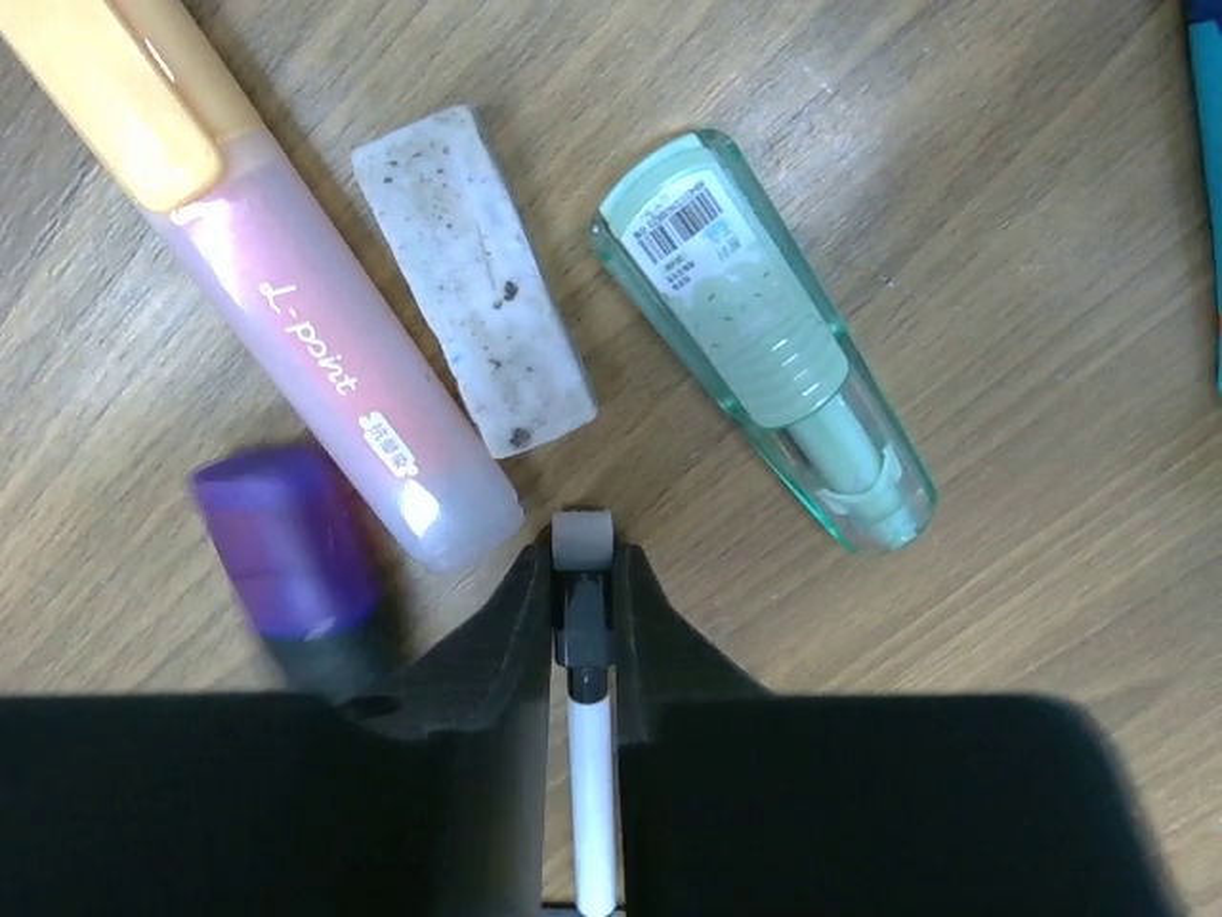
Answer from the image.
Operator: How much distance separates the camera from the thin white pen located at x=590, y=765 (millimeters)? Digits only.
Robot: 163
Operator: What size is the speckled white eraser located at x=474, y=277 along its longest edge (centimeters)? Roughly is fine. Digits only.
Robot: 5
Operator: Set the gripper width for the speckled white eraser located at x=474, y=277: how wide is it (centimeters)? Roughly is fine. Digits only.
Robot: 2
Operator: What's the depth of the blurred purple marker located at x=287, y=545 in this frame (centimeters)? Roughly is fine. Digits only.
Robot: 14
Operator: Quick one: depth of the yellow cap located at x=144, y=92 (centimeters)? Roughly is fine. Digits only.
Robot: 10
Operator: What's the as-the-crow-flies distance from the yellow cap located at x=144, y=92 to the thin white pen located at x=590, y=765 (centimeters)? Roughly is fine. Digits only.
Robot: 14
